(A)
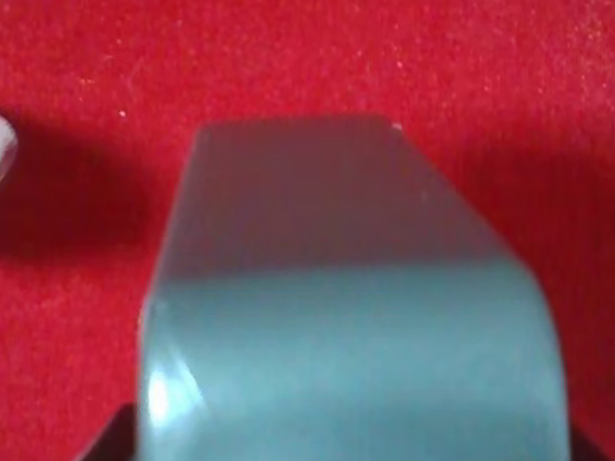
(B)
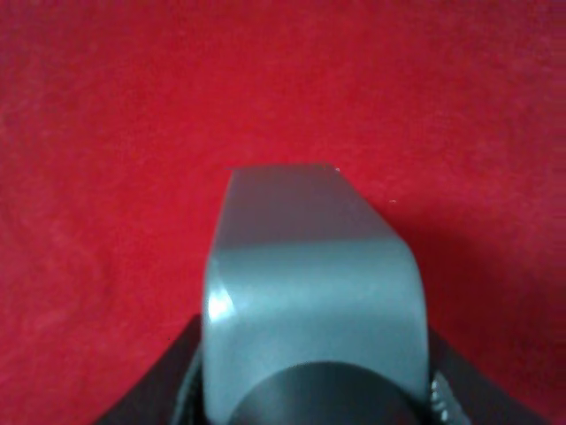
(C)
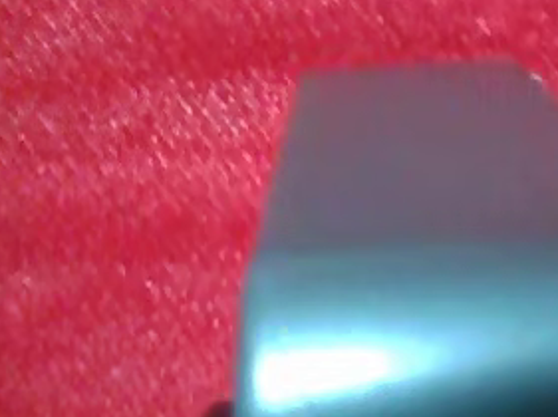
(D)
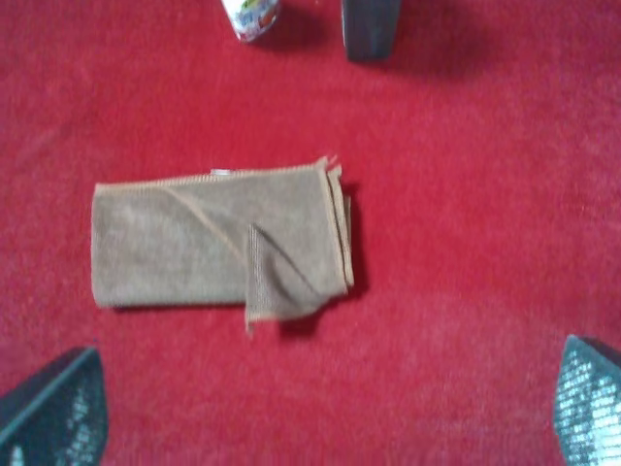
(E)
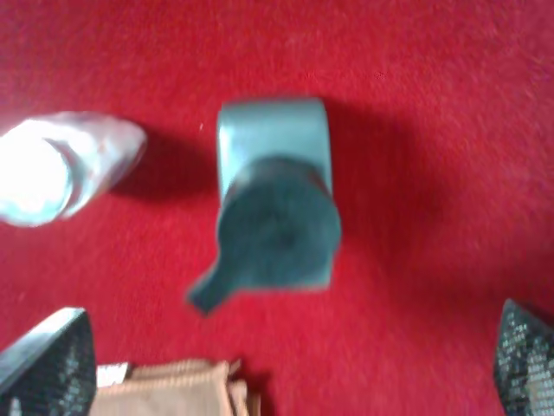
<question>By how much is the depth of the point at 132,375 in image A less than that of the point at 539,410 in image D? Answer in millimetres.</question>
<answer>118 millimetres</answer>
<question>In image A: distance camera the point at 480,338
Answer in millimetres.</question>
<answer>~88 millimetres</answer>
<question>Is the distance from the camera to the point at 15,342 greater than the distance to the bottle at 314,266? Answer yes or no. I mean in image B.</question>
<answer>yes</answer>
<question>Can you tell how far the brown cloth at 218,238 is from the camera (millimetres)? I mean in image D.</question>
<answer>~396 millimetres</answer>
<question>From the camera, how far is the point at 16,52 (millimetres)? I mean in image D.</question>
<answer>~450 millimetres</answer>
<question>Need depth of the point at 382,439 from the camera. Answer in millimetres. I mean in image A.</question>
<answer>~86 millimetres</answer>
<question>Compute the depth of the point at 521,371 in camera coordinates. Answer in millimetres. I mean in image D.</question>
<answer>~399 millimetres</answer>
